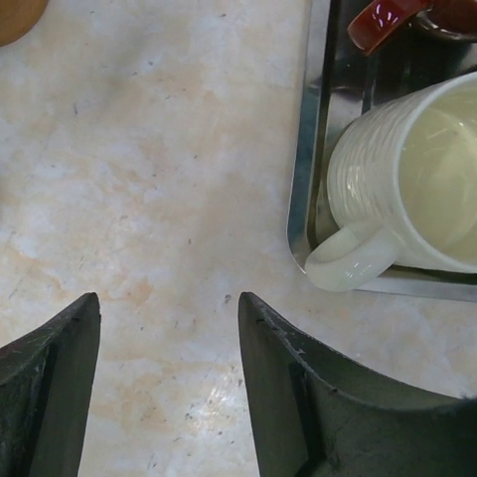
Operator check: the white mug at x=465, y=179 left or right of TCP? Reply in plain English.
Relative to my fingers, the white mug at x=465, y=179 is on my right.
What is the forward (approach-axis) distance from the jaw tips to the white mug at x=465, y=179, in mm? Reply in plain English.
Projected onto the approach axis, the distance from the fingertips to the white mug at x=465, y=179 comes to 116 mm.
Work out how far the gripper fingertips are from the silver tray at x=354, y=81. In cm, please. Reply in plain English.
From the end effector fingertips to the silver tray at x=354, y=81 it is 20.5 cm.
